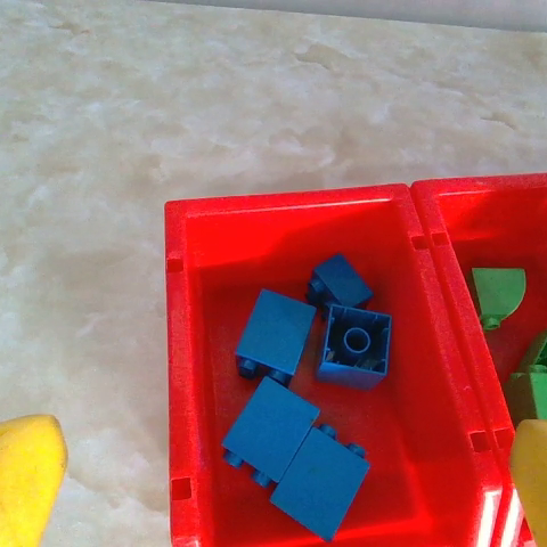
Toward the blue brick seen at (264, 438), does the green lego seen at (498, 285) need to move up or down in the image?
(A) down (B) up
(A)

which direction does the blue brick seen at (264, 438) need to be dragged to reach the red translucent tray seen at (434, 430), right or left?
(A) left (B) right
(B)

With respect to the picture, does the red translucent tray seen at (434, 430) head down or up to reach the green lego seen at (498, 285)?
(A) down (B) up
(B)

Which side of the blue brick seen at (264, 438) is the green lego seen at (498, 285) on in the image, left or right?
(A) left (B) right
(B)

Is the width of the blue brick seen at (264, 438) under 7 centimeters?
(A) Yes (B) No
(A)

